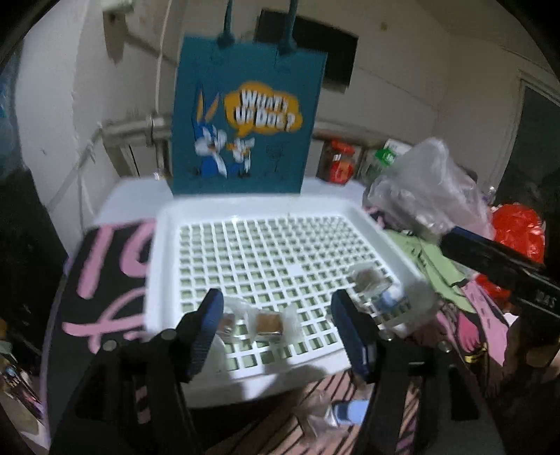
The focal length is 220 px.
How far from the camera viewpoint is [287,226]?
316 millimetres

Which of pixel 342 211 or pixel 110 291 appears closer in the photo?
pixel 110 291

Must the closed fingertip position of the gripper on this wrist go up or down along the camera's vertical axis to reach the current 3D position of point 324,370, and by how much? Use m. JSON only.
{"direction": "down", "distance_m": 0.066}

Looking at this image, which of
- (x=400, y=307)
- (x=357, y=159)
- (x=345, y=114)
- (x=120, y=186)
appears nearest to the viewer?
(x=400, y=307)

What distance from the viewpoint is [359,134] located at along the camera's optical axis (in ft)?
1.695

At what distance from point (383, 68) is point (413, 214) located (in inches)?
70.30

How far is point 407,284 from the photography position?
0.816 feet

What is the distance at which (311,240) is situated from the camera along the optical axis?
11.79 inches

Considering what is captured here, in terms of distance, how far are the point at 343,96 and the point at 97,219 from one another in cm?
177.9

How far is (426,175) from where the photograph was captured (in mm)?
345

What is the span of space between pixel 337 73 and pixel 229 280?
1653mm

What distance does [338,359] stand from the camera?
0.144m

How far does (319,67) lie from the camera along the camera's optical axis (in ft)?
0.970

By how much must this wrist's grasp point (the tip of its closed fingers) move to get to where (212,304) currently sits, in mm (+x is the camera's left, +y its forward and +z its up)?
(33, -28, 0)

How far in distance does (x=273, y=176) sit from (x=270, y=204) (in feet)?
0.361

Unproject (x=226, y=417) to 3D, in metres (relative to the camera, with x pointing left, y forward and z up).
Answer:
(0.040, 0.122, -0.144)

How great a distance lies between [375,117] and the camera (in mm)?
1582

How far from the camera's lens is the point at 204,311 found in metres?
0.094

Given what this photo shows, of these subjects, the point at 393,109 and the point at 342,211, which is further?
the point at 393,109

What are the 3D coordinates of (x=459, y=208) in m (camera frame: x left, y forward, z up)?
(-0.391, 0.339, 0.060)

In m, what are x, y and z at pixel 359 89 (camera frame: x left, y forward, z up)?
(-0.680, 1.377, 1.215)

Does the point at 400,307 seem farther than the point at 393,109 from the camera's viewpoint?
No

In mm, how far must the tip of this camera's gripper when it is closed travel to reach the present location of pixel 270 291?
92

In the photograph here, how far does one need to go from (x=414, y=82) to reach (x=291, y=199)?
224.5 centimetres

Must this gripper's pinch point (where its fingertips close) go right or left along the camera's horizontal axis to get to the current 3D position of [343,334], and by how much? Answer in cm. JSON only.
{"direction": "right", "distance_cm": 3.2}

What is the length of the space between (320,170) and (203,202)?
344 mm

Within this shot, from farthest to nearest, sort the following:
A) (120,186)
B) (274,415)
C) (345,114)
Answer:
(345,114) → (120,186) → (274,415)
